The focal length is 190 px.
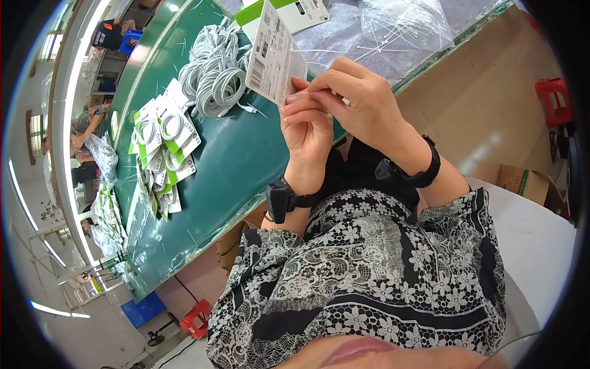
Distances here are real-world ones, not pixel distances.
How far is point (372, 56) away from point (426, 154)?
222mm

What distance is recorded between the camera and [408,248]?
0.630 ft

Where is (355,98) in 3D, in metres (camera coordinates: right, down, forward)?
(0.059, -0.079, 0.162)

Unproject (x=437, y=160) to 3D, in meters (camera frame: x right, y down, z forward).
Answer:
(0.191, -0.026, 0.196)

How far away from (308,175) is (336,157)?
420mm

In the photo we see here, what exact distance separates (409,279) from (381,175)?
0.158m

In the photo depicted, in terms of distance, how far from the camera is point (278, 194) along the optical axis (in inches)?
11.14

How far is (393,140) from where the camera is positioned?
18.4 cm

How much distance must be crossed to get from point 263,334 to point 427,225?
0.306m

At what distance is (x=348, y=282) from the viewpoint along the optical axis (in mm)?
206

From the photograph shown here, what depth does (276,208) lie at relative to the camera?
294mm

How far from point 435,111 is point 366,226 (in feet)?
3.258

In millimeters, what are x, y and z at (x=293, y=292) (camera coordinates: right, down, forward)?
(0, 140, 207)

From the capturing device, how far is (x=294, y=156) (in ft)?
0.955

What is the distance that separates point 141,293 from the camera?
1.198 meters

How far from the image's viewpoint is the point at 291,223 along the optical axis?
0.360m

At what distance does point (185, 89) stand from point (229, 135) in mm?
166

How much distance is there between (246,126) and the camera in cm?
41.2
